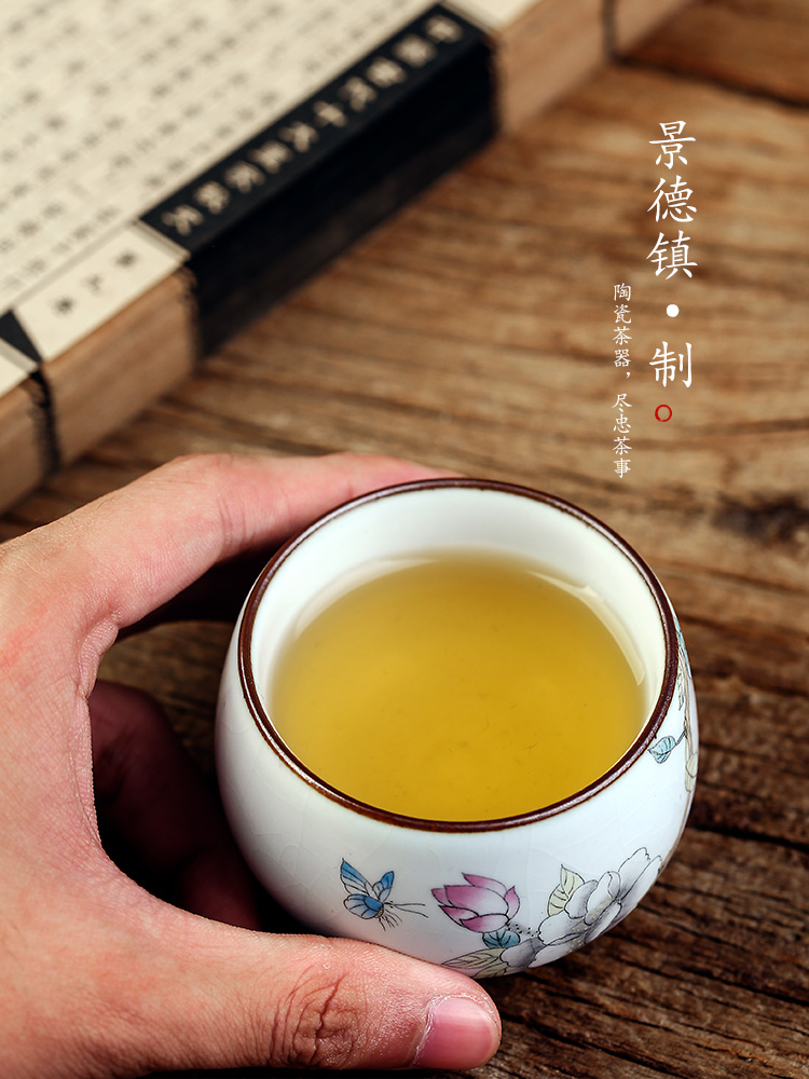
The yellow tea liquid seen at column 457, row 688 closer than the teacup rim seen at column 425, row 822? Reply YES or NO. NO
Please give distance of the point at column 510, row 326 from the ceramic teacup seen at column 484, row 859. approx. 183 mm
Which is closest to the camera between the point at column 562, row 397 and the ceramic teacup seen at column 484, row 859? the ceramic teacup seen at column 484, row 859
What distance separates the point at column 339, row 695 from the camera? approx. 304 mm
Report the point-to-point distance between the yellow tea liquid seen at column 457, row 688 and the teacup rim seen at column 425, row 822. approx. 51 mm
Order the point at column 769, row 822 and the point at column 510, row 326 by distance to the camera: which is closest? the point at column 769, row 822
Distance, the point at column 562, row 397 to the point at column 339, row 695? approx. 118 mm
